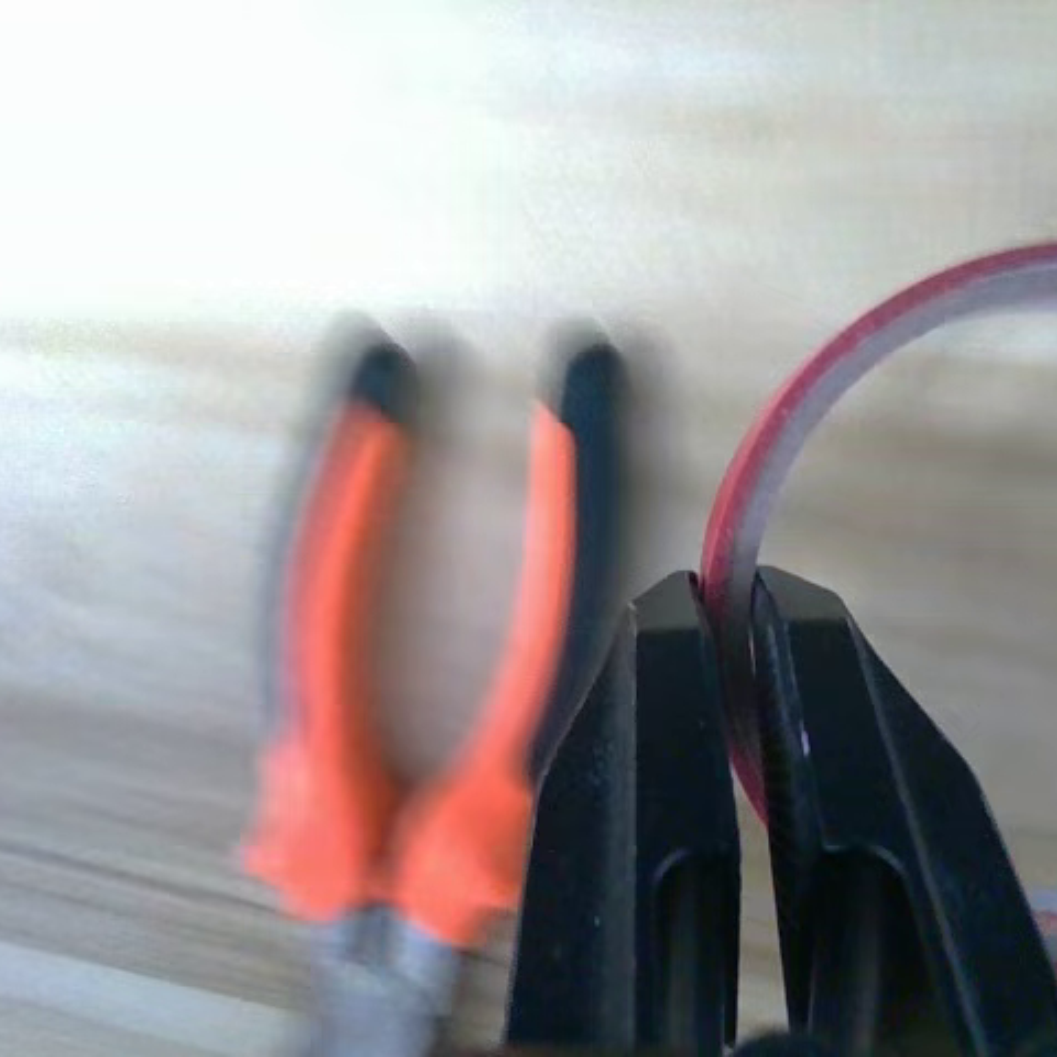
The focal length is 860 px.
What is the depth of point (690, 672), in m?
0.073
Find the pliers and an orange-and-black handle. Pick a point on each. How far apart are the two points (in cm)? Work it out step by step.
Pliers: pixel (401, 875), depth ≈ 14.2 cm
Orange-and-black handle: pixel (459, 813), depth ≈ 13.7 cm
Offset in the image plane ≈ 1.6 cm
Depth offset = 14.2 − 13.7 = 0.5 cm
Total distance = √(offset in the image plane² + depth offset²) = √(1.6² + 0.5²) = 1.7 cm
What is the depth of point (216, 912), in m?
0.159
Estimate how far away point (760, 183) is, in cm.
17.4
